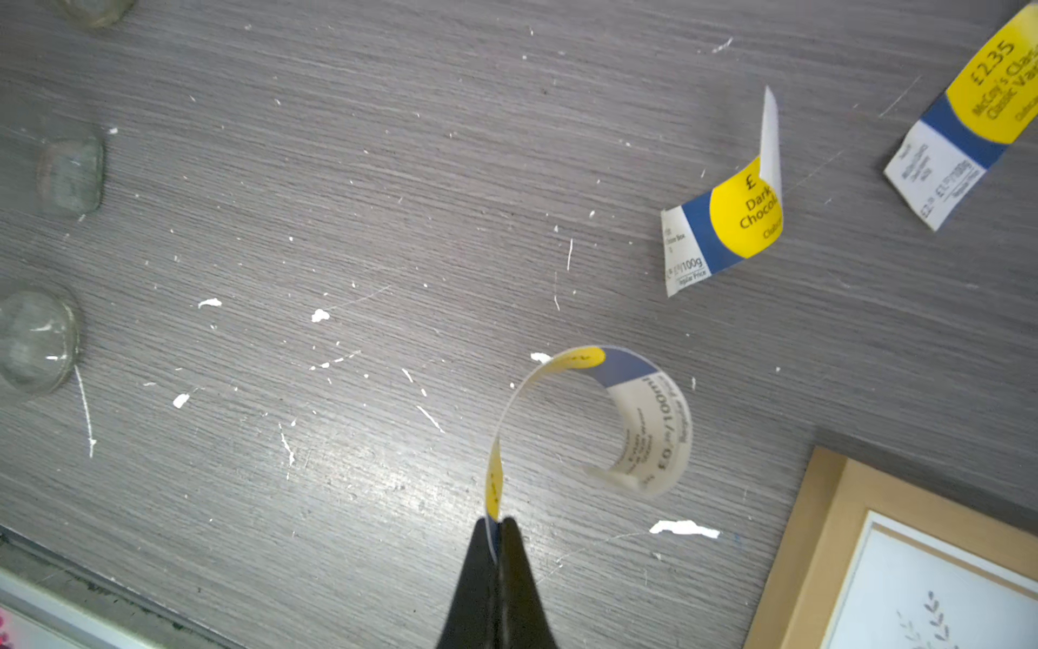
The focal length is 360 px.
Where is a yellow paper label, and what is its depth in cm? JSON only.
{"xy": [744, 201], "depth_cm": 16.1}
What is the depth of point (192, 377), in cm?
22.6
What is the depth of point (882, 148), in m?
0.181
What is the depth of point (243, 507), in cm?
21.8
